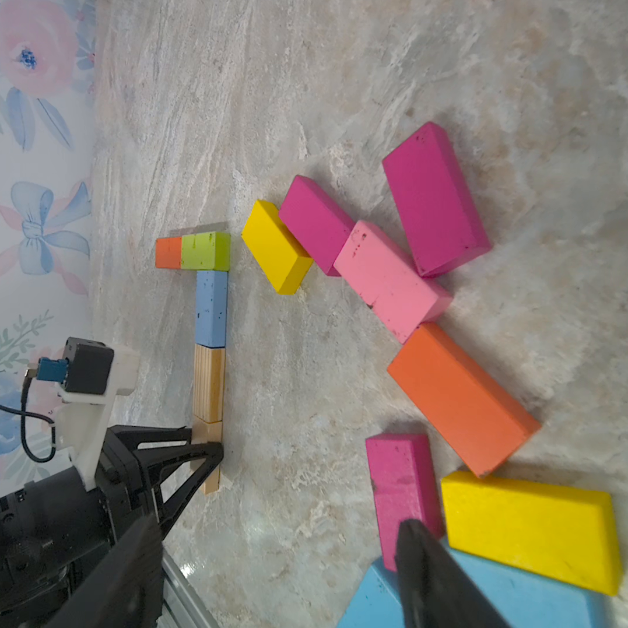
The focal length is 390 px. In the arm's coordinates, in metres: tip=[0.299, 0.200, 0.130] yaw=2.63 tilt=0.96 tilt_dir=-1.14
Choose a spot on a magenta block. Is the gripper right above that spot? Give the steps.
Magenta block: at (401, 490)
Where the gripper would land: (477, 455)
Error right in the image ~ -0.037 m
Error up in the image ~ -0.023 m
Image right, in the arm's axes = (cos(yaw), sin(yaw)) = (cos(2.63), sin(2.63)) = (-0.872, 0.490)
Image up, in the arm's axes = (-sin(yaw), cos(yaw)) = (-0.490, -0.872)
Move = error right * image right + error up * image up = -0.037 * (-0.872, 0.490) + (-0.023) * (-0.490, -0.872) = (0.044, 0.002) m
New position = tip + move = (0.299, 0.200) + (0.044, 0.002) = (0.343, 0.202) m
Distance to move = sqrt(0.044**2 + 0.002**2) = 0.044 m
Lined up (within 0.02 m)? 0.044 >= 0.02, so no
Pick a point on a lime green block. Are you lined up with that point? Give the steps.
Lime green block: at (204, 252)
Where the gripper would land: (477, 455)
Error right in the image ~ -0.228 m
Error up in the image ~ 0.113 m
Image right, in the arm's axes = (cos(yaw), sin(yaw)) = (cos(2.63), sin(2.63)) = (-0.872, 0.490)
Image up, in the arm's axes = (-sin(yaw), cos(yaw)) = (-0.490, -0.872)
Move = error right * image right + error up * image up = -0.228 * (-0.872, 0.490) + 0.113 * (-0.490, -0.872) = (0.143, -0.210) m
New position = tip + move = (0.299, 0.200) + (0.143, -0.210) = (0.442, -0.010) m
Distance to move = sqrt(0.143**2 + (-0.210)**2) = 0.254 m
Lined up (within 0.02 m)? 0.254 >= 0.02, so no
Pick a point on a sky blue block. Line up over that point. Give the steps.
Sky blue block: at (537, 616)
Where the gripper would land: (477, 455)
Error right in the image ~ 0.020 m
Error up in the image ~ -0.052 m
Image right, in the arm's axes = (cos(yaw), sin(yaw)) = (cos(2.63), sin(2.63)) = (-0.872, 0.490)
Image up, in the arm's axes = (-sin(yaw), cos(yaw)) = (-0.490, -0.872)
Move = error right * image right + error up * image up = 0.020 * (-0.872, 0.490) + (-0.052) * (-0.490, -0.872) = (0.008, 0.055) m
New position = tip + move = (0.299, 0.200) + (0.008, 0.055) = (0.307, 0.255) m
Distance to move = sqrt(0.008**2 + 0.055**2) = 0.056 m
Lined up before the move (within 0.02 m)? 0.056 >= 0.02, so no
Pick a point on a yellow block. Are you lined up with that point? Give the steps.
Yellow block: at (530, 529)
Where the gripper would land: (477, 455)
Error right in the image ~ 0.019 m
Error up in the image ~ -0.021 m
Image right, in the arm's axes = (cos(yaw), sin(yaw)) = (cos(2.63), sin(2.63)) = (-0.872, 0.490)
Image up, in the arm's axes = (-sin(yaw), cos(yaw)) = (-0.490, -0.872)
Move = error right * image right + error up * image up = 0.019 * (-0.872, 0.490) + (-0.021) * (-0.490, -0.872) = (-0.006, 0.028) m
New position = tip + move = (0.299, 0.200) + (-0.006, 0.028) = (0.293, 0.228) m
Distance to move = sqrt((-0.006)**2 + 0.028**2) = 0.029 m
Lined up (within 0.02 m)? 0.029 >= 0.02, so no
